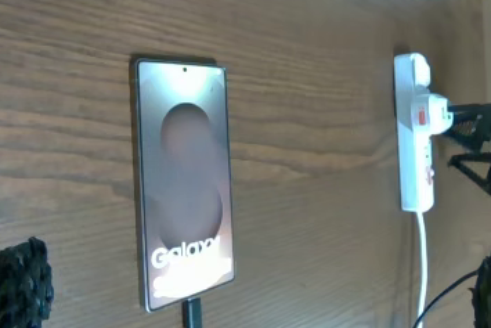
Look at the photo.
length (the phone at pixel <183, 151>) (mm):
161
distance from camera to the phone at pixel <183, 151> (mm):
309
